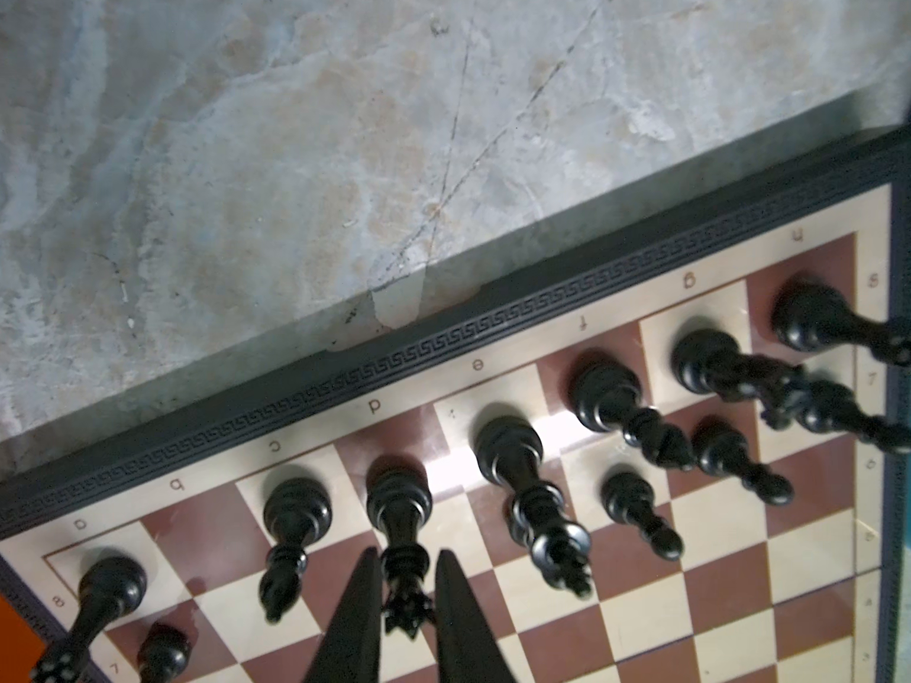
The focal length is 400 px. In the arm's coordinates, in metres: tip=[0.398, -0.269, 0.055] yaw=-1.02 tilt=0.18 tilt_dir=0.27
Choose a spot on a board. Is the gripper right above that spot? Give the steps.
Board: at (707, 527)
Where the gripper would land: (403, 569)
Offset right in the picture ≈ 0.106 m
Offset up in the picture ≈ -0.020 m (as if seen from straight overhead; perspective puts the point's pixel above the landing spot)
Picture right, in the arm's axes = (cos(yaw), sin(yaw)) = (cos(-1.02), sin(-1.02)) = (0.523, -0.852)
Picture up, in the arm's axes = (-sin(yaw), cos(yaw)) = (0.852, 0.523)
Move = offset right * picture right + offset up * picture up = 0.106 * (0.523, -0.852) + (-0.020) * (0.852, 0.523) = (0.038, -0.101) m
New position = tip + move = (0.398, -0.269) + (0.038, -0.101) = (0.436, -0.370) m
Length of the move = sqrt(0.038^2 + (-0.101)^2) = 0.108 m
Lined up (within 0.02 m)? 0.108 >= 0.02, so no
